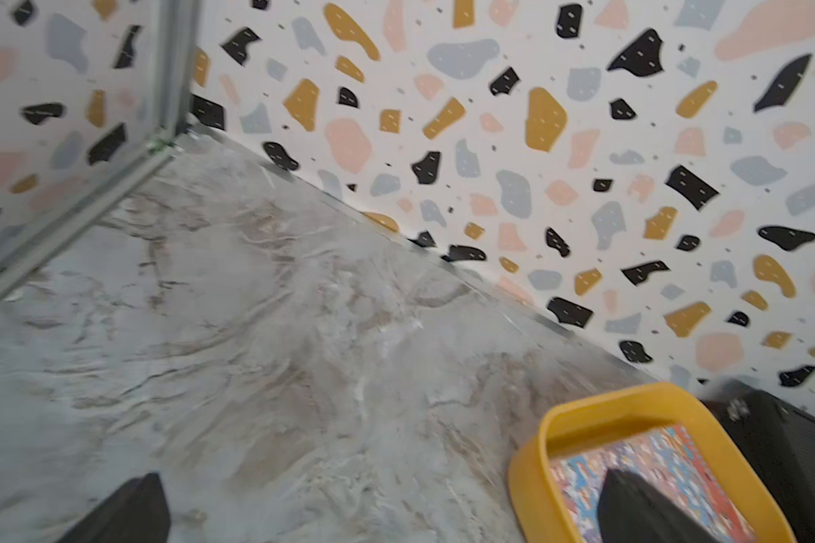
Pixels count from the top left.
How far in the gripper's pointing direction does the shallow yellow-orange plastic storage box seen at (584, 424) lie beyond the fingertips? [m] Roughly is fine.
around 0.24 metres
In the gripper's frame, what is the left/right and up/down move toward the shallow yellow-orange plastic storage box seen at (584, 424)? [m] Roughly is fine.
0.18 metres right, then 0.24 metres down
